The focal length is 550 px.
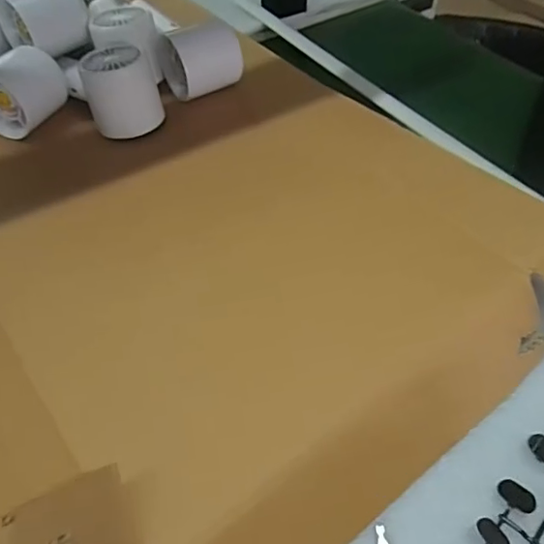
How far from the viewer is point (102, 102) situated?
431 mm

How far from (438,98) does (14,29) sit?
0.470 meters

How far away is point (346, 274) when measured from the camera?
35.7 centimetres

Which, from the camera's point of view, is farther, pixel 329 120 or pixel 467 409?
pixel 329 120

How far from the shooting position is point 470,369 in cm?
33.0

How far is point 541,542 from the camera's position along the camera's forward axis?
28.0cm

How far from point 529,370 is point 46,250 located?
32.5cm

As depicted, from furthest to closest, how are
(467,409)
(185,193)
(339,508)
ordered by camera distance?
(185,193) > (467,409) > (339,508)

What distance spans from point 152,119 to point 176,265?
0.140 m

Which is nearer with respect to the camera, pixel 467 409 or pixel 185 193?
pixel 467 409

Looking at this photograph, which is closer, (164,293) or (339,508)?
(339,508)

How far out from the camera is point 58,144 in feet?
1.474

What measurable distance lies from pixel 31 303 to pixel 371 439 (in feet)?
0.732

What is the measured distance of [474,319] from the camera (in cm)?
33.5

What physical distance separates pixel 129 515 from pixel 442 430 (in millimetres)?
180

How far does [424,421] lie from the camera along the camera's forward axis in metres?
0.319

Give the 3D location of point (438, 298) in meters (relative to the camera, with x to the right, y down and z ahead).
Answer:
(0.103, 0.016, 0.340)

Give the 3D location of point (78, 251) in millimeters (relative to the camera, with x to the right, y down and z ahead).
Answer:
(-134, -14, 381)

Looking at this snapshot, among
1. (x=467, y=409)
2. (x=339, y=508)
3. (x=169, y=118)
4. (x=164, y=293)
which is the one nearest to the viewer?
(x=339, y=508)

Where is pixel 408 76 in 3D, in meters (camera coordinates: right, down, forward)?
(0.173, -0.246, 0.694)

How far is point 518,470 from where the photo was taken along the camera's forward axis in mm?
303

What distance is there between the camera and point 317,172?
418mm

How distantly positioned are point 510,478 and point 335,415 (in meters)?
0.099
